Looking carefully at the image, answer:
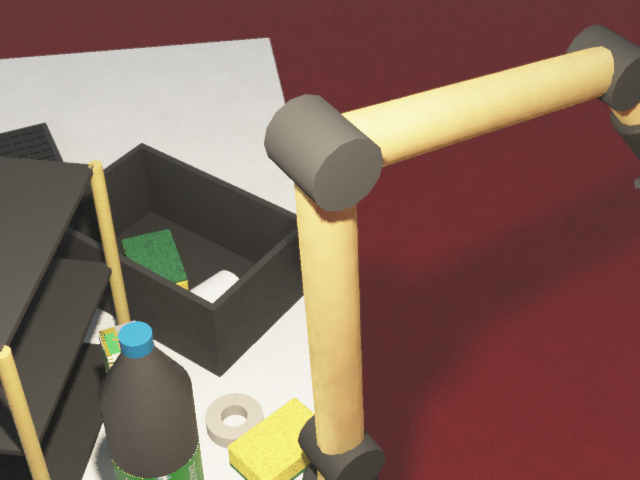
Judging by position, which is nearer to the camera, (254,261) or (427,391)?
(254,261)

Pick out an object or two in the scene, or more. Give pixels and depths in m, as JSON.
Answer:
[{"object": "bottle", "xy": [149, 412], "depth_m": 0.893}]

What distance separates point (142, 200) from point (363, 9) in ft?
6.992

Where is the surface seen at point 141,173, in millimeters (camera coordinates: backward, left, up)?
(-1426, 258, 96)

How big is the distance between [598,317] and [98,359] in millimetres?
1411

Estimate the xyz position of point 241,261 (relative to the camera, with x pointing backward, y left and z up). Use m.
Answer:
(-1.399, 0.111, -0.030)

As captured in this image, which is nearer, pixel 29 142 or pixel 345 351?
pixel 345 351

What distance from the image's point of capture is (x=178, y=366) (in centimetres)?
92.8

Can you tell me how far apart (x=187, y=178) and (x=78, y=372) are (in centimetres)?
31.2

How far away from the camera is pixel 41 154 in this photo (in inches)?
61.75

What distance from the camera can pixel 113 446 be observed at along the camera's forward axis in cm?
93.5

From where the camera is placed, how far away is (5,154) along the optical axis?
5.128 feet

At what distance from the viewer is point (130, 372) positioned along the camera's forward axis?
883mm

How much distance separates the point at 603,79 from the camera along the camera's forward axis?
97.8 cm

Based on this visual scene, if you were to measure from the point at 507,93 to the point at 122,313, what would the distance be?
577 millimetres

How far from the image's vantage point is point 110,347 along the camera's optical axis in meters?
1.043

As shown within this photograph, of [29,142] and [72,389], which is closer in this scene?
[72,389]

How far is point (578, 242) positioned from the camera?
2509 millimetres
